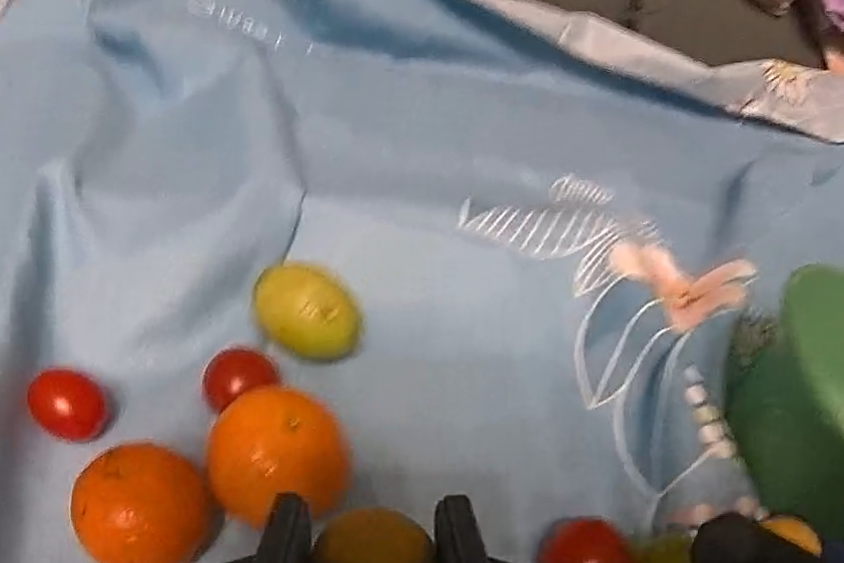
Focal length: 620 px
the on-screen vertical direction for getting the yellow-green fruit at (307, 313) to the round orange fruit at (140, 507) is down
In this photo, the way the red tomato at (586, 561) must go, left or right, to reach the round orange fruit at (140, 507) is left.
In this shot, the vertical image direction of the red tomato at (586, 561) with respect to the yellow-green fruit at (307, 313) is down.
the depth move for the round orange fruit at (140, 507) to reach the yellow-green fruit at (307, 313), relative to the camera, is farther
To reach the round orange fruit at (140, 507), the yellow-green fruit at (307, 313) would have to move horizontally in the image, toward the left.
